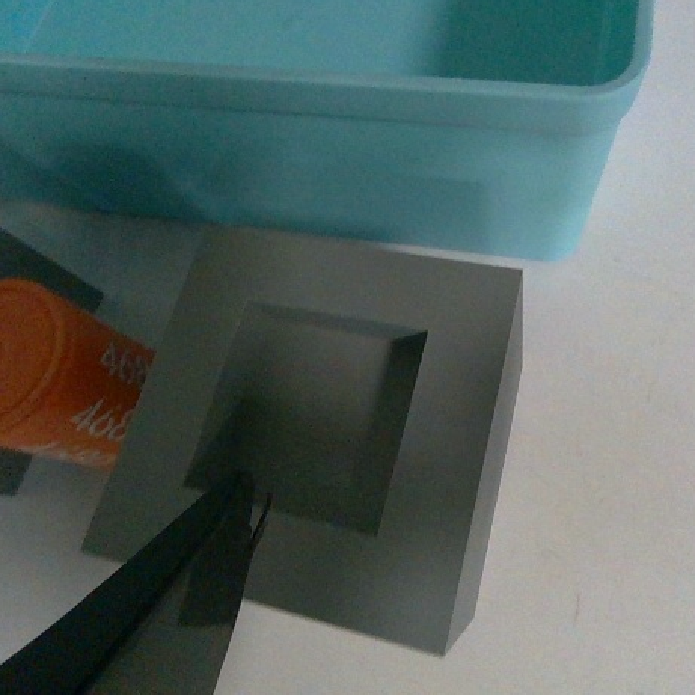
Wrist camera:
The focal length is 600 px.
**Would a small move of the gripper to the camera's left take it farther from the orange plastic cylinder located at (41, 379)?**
no

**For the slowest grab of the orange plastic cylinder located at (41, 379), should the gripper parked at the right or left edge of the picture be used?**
right

